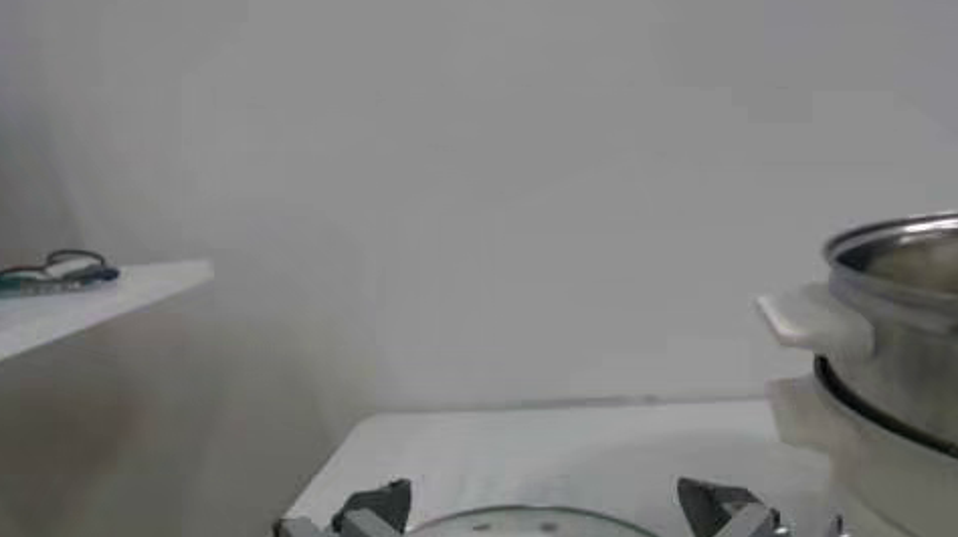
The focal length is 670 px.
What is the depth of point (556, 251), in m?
0.714
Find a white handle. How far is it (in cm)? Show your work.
Location: (817, 326)
Edge pixels: (767, 320), (868, 320)
Span in the image = 868 − 767 = 101 px
True span ≈ 5.0 cm
Depth = focal length × true span / span in the image = 670 × 5.0 / 101 = 33.2 cm
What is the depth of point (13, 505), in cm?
92.2
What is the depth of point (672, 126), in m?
0.661
